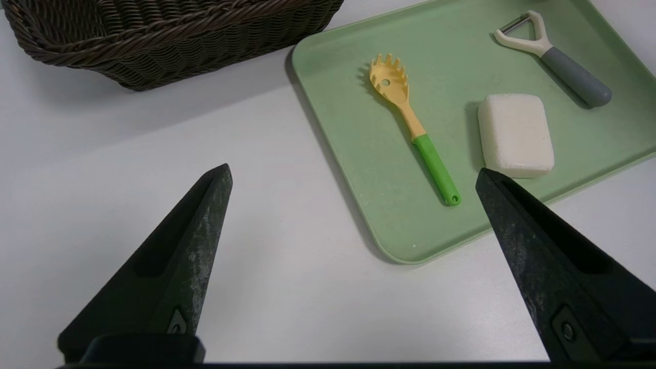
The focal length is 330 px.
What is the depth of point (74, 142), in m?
0.322
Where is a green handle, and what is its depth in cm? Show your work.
Location: (422, 142)
Edges: (419, 136), (456, 204)
Apparent size = √((456 - 419)² + (204 - 136)²) = 77 px
Real size ≈ 7.5 cm
Depth = focal length · real size / apparent size = 330 · 7.5 / 77 = 32.1 cm
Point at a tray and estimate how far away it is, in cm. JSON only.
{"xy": [436, 34], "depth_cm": 38.6}
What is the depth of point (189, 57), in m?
0.311
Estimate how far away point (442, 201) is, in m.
0.321
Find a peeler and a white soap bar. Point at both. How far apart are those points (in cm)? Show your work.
Peeler: at (593, 91), depth ≈ 35.1 cm
White soap bar: at (515, 139), depth ≈ 31.6 cm
Difference in the image plane ≈ 11.9 cm
Depth difference = 35.1 - 31.6 = 3.5 cm
Straight-line distance = √(difference in the image plane² + depth difference²) = √(11.9² + 3.5²) = 12.4 cm
